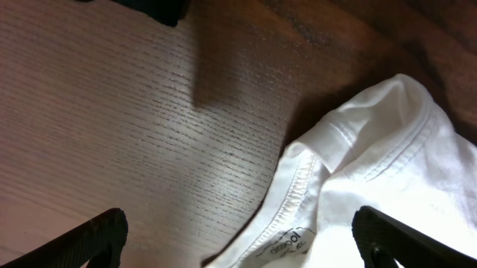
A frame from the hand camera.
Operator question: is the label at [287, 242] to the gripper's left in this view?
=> nope
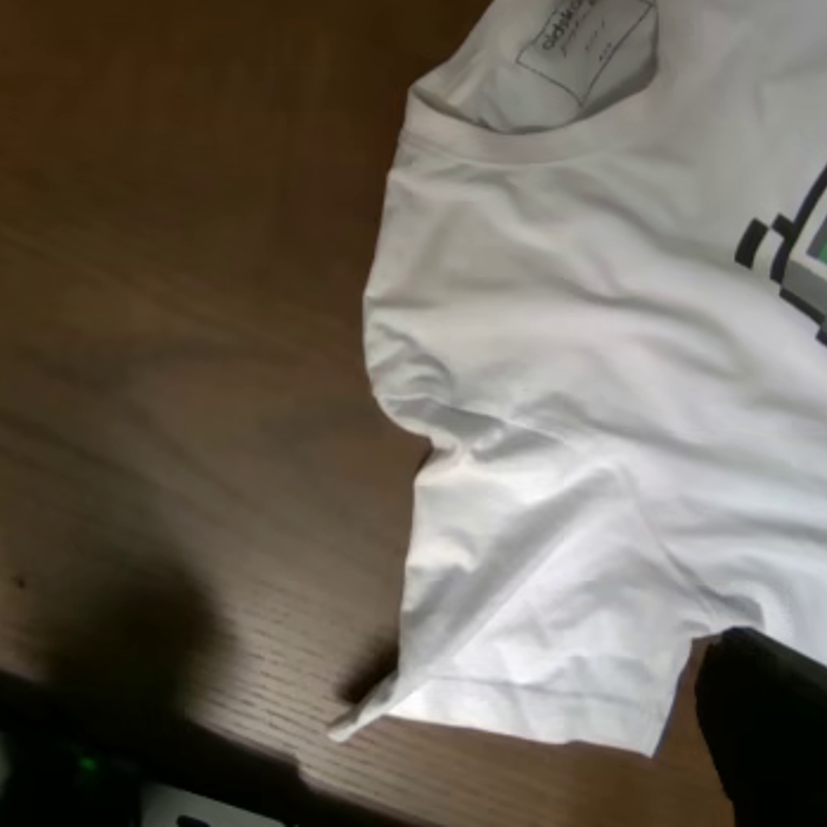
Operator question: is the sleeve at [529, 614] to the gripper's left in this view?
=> nope
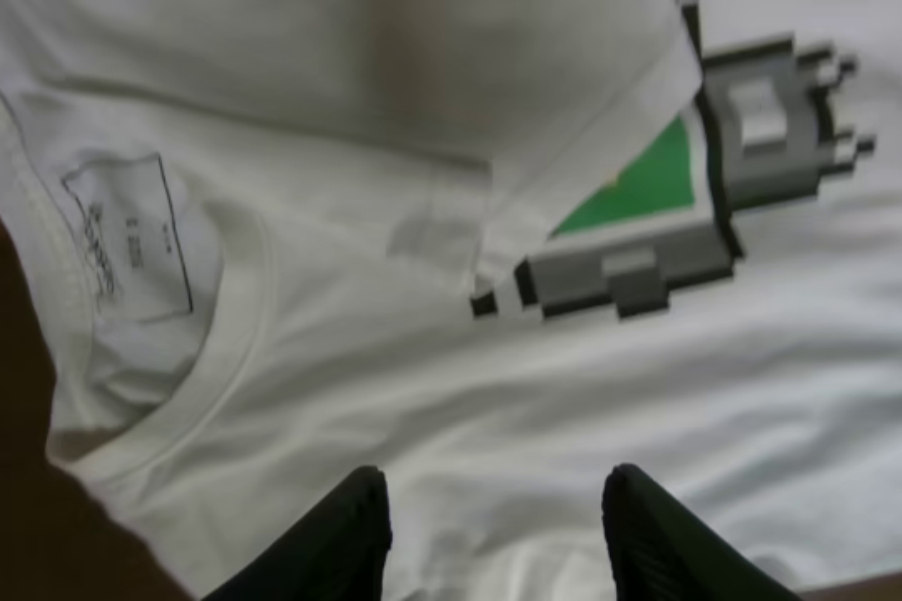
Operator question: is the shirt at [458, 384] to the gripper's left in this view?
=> yep
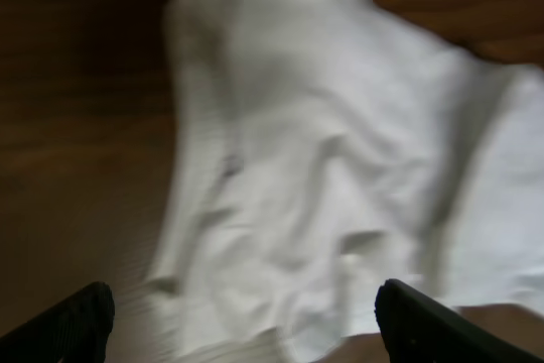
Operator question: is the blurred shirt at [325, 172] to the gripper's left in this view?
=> nope
